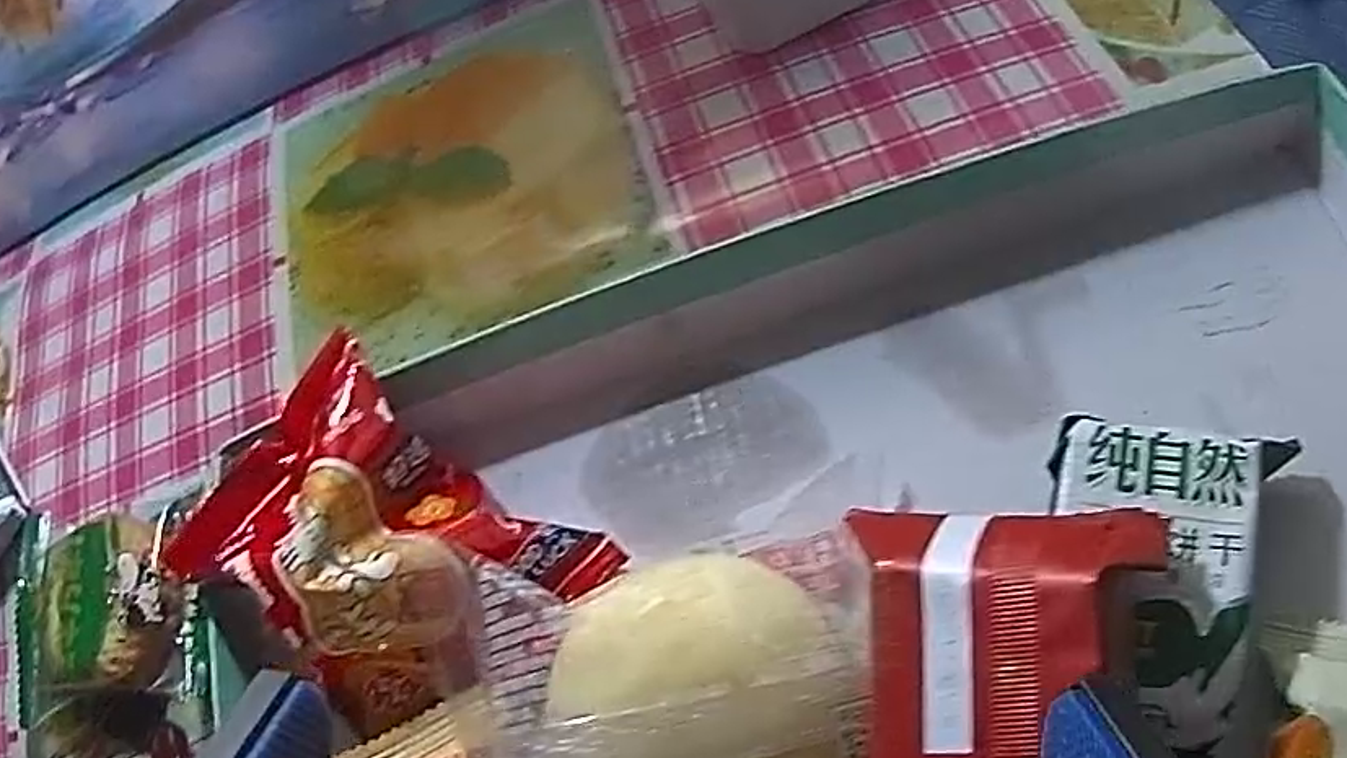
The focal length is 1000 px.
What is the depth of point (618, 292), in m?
0.221
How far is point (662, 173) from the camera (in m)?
0.269
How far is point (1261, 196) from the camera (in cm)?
21.8
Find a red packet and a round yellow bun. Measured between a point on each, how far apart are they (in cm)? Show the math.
Red packet: at (989, 618), depth ≈ 14.9 cm
Round yellow bun: at (701, 683), depth ≈ 16.5 cm
Difference across the image ≈ 4.7 cm
Depth difference = 16.5 − 14.9 = 1.6 cm
Straight-line distance = √(difference across the image² + depth difference²) = √(4.7² + 1.6²) = 5.0 cm
